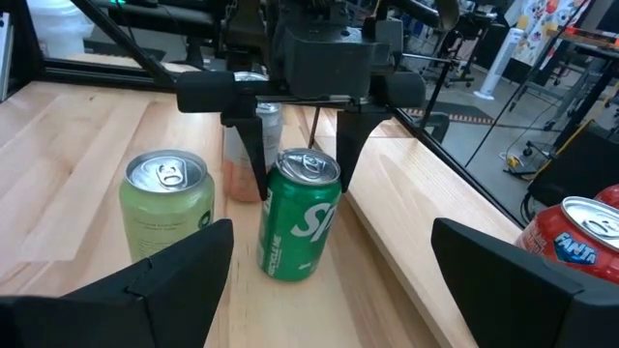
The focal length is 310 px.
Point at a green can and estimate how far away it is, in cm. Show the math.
Pixel: (300, 206)
Edge pixels: (263, 208), (331, 221)
Apparent size = √((331 − 263)² + (221 − 208)²) = 69 px
Physical size ≈ 6.1 cm
Distance from the camera = focal length × physical size / apparent size = 310 × 6.1 / 69 = 27.4 cm
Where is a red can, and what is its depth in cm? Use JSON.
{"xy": [571, 235], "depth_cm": 17.2}
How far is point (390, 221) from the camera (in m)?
0.346
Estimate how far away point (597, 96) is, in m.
2.553
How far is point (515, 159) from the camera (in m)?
2.715
